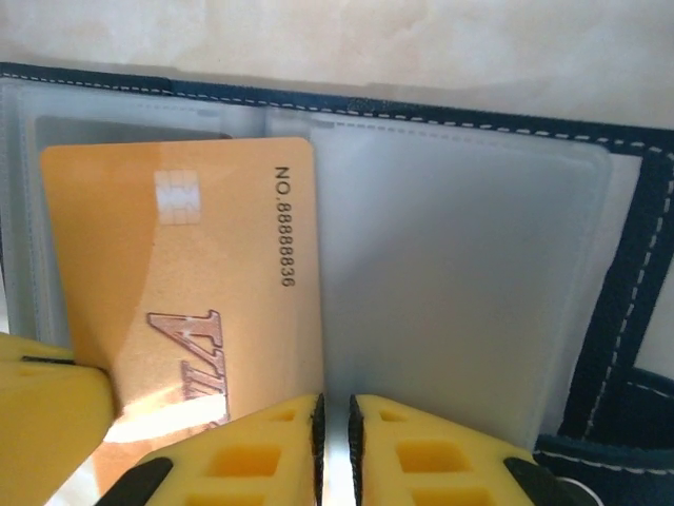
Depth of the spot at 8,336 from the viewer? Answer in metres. 0.095 metres.
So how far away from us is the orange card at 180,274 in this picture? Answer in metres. Maybe 0.087 metres.
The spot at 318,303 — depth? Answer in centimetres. Maybe 8.9 centimetres.
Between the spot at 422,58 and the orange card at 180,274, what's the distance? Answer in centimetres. Estimated: 6.5 centimetres.
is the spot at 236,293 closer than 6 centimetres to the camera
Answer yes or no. no
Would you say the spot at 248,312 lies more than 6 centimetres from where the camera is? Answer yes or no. yes
